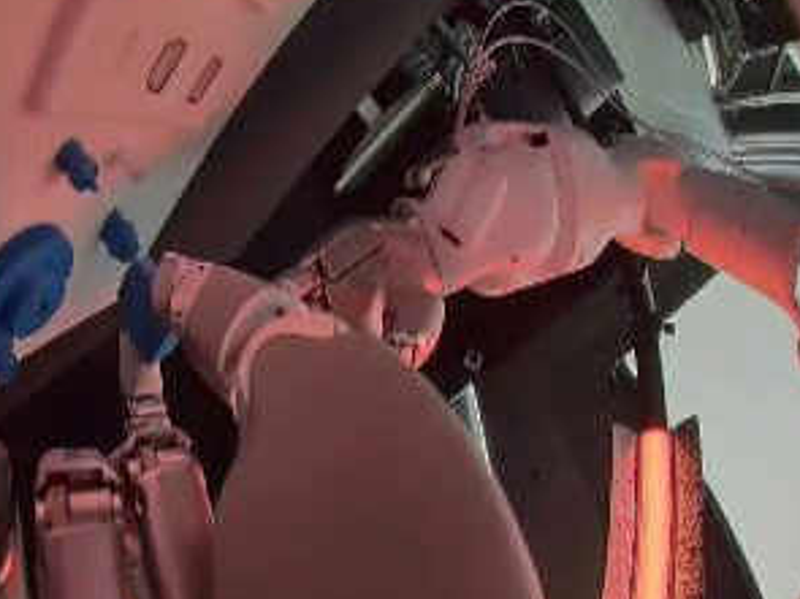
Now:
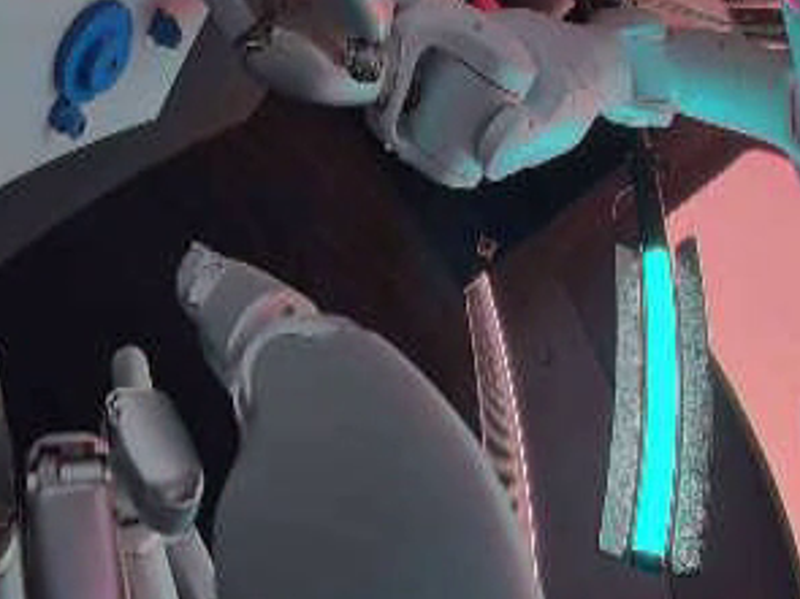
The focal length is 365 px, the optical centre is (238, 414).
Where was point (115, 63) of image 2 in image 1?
[45, 305]
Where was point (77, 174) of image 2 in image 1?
[27, 370]
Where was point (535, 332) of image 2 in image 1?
[521, 450]
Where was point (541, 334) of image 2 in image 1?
[526, 452]
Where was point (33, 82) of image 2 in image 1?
out of view
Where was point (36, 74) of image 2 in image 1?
out of view
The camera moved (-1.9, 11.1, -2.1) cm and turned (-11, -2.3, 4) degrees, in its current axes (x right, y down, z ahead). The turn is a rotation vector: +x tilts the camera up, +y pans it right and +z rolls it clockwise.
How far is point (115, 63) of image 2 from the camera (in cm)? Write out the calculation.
Match in image 1: (45, 305)
Lens distortion: too large to triangulate
Depth by eye ≈ 19.0 cm
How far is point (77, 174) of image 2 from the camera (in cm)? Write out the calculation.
Match in image 1: (27, 370)
Lens distortion: too large to triangulate
Depth by eye ≈ 29.8 cm
